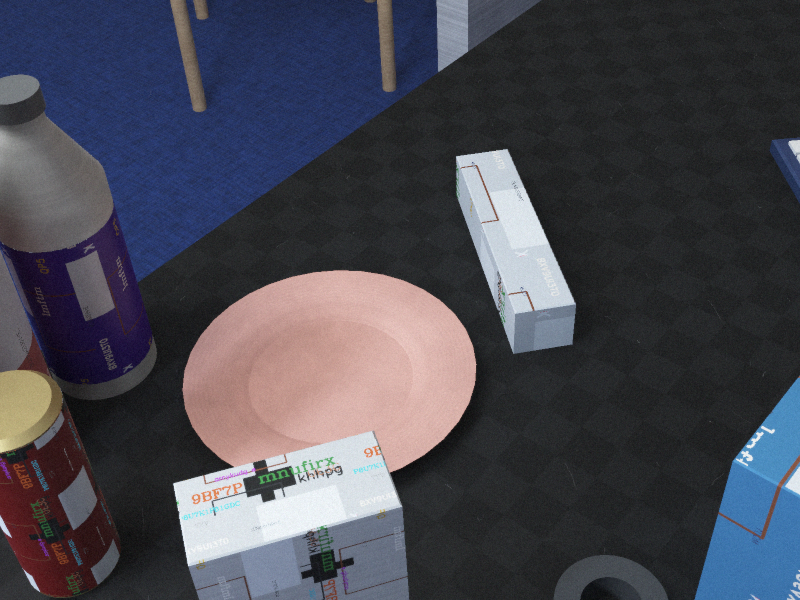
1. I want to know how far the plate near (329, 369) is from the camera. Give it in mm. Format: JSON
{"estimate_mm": 689}
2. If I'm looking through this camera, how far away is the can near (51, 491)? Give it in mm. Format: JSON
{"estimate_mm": 516}
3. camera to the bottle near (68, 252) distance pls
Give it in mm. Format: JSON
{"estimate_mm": 602}
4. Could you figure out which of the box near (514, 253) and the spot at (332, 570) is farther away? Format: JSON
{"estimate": "box near (514, 253)"}
